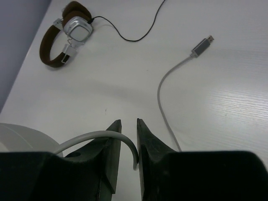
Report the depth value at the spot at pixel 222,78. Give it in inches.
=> Around 11.9 inches.
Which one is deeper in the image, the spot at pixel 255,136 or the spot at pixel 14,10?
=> Looks like the spot at pixel 14,10.
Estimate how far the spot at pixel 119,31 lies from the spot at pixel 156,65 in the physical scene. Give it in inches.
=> Looks like 6.4 inches.
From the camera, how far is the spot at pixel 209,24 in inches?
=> 13.5 inches from the camera.
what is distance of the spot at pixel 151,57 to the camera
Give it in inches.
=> Estimated at 14.9 inches.
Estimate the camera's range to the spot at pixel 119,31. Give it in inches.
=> Close to 17.5 inches.
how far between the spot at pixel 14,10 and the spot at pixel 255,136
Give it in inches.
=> approx 32.3 inches
